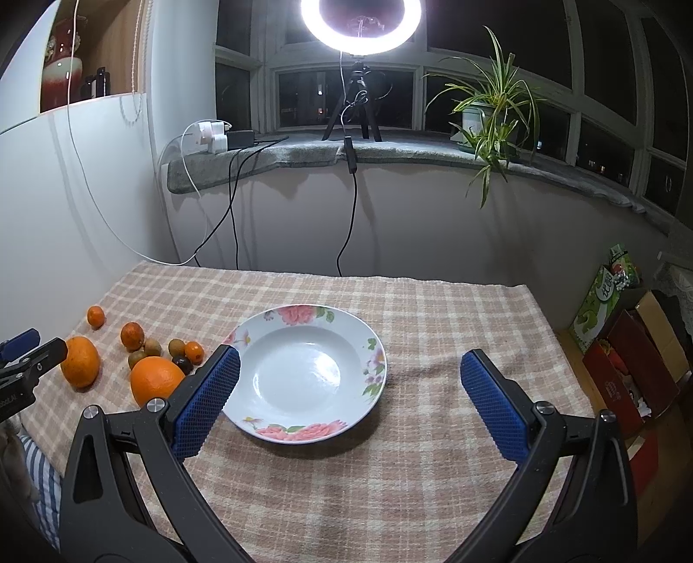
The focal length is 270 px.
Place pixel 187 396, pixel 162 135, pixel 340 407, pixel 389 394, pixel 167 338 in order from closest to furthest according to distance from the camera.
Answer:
pixel 187 396
pixel 340 407
pixel 389 394
pixel 167 338
pixel 162 135

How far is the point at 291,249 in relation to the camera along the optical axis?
23.53 inches

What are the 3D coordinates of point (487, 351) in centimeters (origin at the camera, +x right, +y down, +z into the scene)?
(17.7, 9.9, 29.7)

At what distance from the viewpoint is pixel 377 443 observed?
206 millimetres

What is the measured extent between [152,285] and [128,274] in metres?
0.109

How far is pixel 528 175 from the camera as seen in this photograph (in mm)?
430

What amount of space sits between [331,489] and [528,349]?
0.963 ft

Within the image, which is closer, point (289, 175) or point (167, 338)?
point (167, 338)

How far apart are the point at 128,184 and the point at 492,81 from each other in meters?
0.866

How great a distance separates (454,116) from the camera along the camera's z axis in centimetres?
100.7

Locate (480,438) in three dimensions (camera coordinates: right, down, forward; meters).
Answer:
(0.128, 0.160, 0.199)

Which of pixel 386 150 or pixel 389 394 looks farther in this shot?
pixel 386 150

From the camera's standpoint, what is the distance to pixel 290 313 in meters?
0.323

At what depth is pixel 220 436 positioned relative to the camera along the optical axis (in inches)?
7.94

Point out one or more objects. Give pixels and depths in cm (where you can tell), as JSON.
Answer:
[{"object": "ring light", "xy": [360, 17]}, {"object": "white flowered plate", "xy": [309, 372], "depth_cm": 27.4}, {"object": "striped sleeve", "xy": [39, 476]}, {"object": "plant", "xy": [489, 113]}]

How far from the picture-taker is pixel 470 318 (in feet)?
1.148

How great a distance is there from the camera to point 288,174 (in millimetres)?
503

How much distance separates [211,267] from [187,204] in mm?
183
